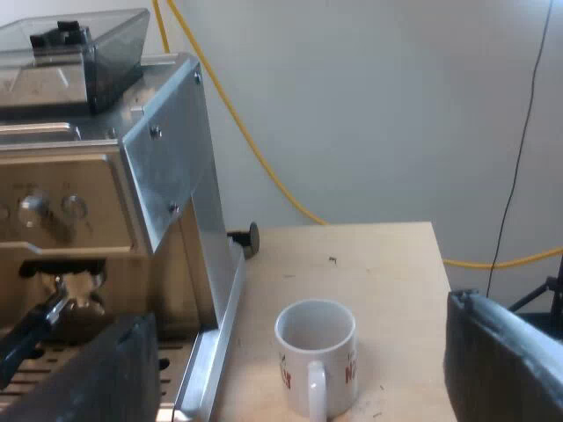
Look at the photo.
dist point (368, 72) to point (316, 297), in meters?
0.711
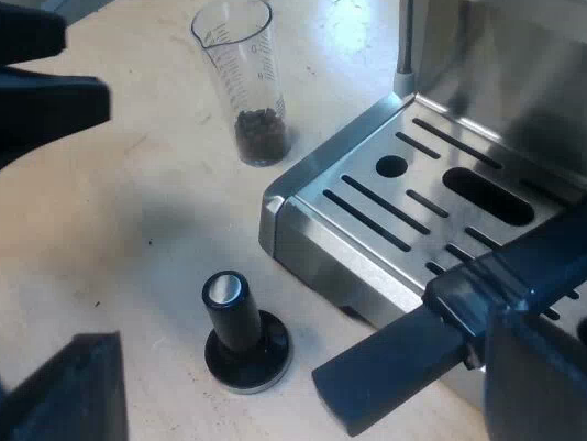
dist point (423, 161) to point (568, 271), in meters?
0.186
